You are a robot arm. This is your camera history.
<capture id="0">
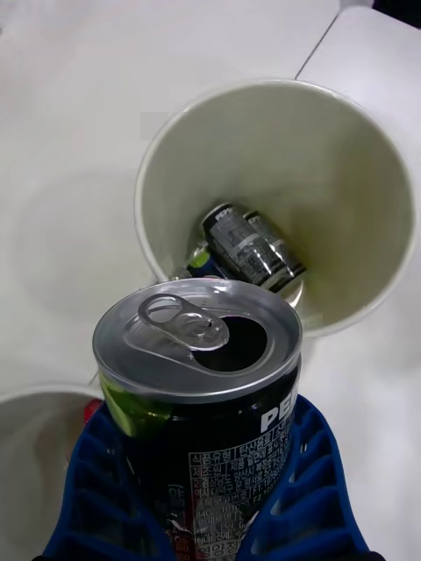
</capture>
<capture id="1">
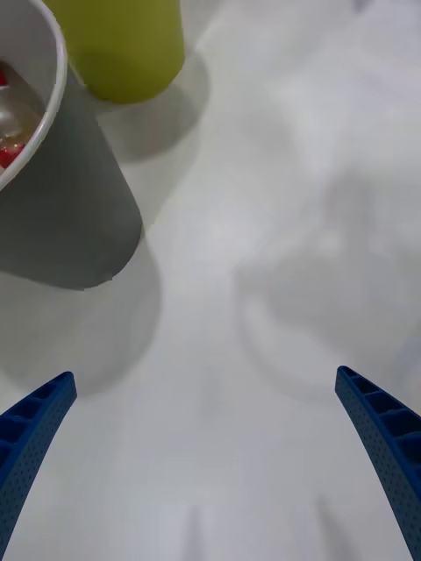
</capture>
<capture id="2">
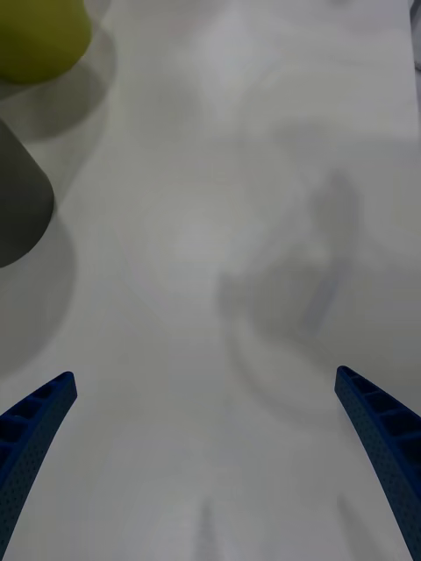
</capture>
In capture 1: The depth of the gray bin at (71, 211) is 27 centimeters.
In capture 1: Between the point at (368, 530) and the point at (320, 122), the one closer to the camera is the point at (368, 530).
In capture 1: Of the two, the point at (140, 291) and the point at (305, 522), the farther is the point at (140, 291).
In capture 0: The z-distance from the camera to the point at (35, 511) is 33 centimeters.
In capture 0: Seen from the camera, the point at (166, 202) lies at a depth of 31 centimeters.
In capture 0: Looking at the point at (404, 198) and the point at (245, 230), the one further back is the point at (245, 230).
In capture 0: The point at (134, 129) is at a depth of 52 centimeters.
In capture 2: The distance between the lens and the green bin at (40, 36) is 42 centimeters.
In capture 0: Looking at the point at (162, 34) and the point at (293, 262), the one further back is the point at (162, 34).
